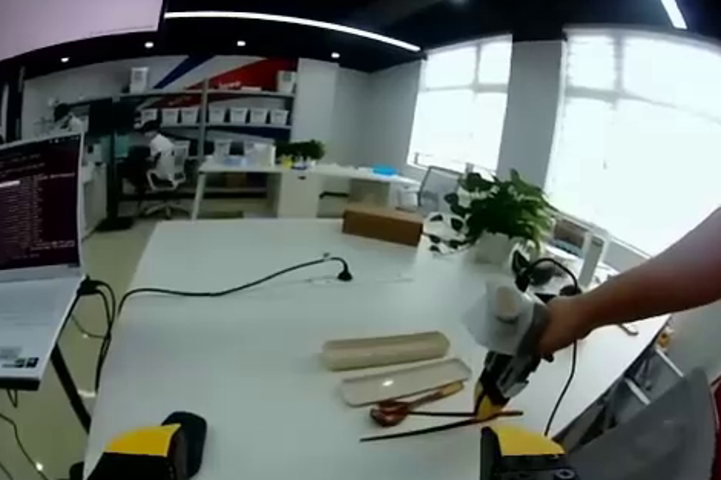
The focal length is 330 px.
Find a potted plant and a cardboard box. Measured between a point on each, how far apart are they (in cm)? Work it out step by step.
Potted plant: pixel (499, 216), depth ~ 111.1 cm
Cardboard box: pixel (385, 224), depth ~ 121.1 cm
Gap in the image plane ~ 42.6 cm
Depth gap = 121.1 - 111.1 = 10.0 cm
Distance = sqrt(gap in the image plane**2 + depth gap**2) = sqrt(42.6**2 + 10.0**2) = 43.8 cm
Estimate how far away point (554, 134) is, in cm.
240.3
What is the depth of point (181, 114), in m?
4.777
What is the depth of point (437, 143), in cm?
421.9
